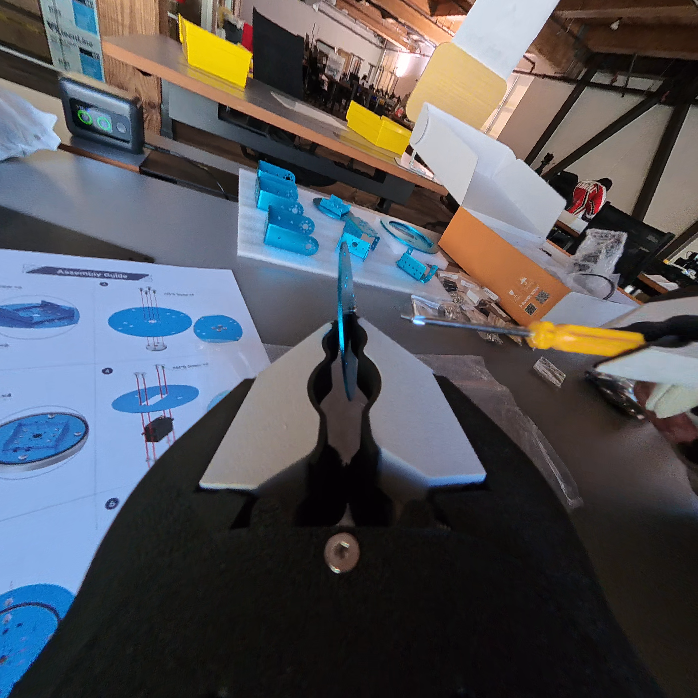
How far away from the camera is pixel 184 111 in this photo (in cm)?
94.1

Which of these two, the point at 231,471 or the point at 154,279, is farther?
the point at 154,279

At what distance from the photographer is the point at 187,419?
176 millimetres

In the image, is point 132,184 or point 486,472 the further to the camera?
point 132,184

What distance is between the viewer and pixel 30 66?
96.49 inches

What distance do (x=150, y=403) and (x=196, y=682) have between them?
0.169 meters

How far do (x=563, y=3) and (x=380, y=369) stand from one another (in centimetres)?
828.6

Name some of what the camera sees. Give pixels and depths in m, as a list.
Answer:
- white foam sheet (264,249): 0.340 m
- screwdriver (566,336): 0.167 m
- thin blue round metal disc (345,287): 0.126 m
- printed assembly guide (113,340): 0.193 m

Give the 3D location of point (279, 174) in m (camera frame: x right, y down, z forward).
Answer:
(-0.120, -0.300, 0.503)

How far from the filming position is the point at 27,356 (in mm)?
165

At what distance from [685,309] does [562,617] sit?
247 millimetres

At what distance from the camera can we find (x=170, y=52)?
1.033 m

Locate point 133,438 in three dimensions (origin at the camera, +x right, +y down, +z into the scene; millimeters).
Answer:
(-116, 48, 158)

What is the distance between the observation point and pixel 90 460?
0.471 feet

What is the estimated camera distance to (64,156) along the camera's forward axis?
325 mm

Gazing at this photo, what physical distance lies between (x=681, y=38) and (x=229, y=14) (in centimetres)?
629.9

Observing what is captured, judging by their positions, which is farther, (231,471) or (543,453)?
(543,453)

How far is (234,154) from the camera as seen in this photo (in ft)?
9.104
